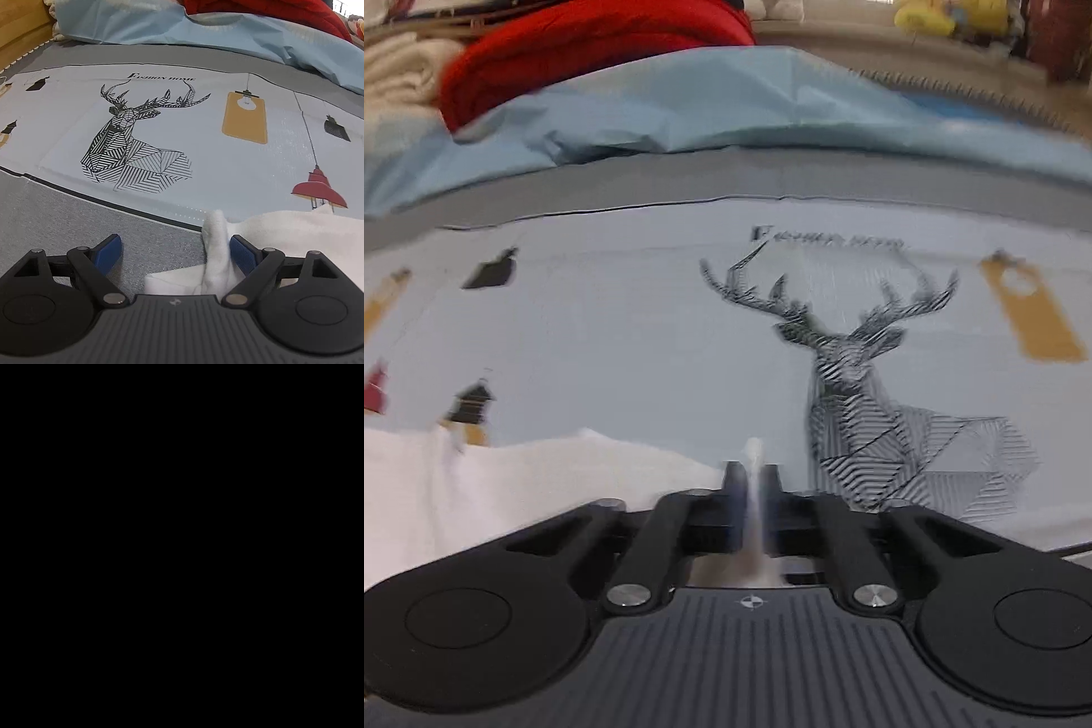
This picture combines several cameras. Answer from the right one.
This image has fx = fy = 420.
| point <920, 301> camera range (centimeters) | 26.0 |
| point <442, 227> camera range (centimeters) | 43.7 |
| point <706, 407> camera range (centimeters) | 21.6 |
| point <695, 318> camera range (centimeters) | 26.5 |
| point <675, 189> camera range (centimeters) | 40.8 |
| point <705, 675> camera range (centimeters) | 4.1 |
